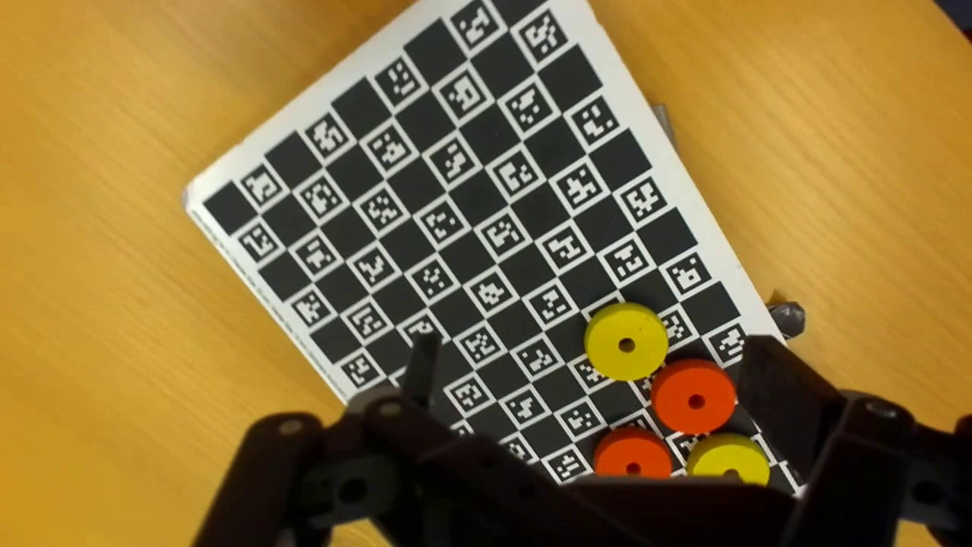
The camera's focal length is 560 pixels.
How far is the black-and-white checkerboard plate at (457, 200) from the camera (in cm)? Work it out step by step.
Physical size ≈ 19.8 cm
Opposite edges: (345, 400), (668, 143)
Apparent size = sqrt((668 - 345)^2 + (400 - 143)^2) = 413 px
Depth = focal length * physical size / apparent size = 560 * 19.8 / 413 = 26.8 cm
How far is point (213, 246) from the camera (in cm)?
27.5
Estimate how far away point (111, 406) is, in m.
0.30
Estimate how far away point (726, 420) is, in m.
0.26
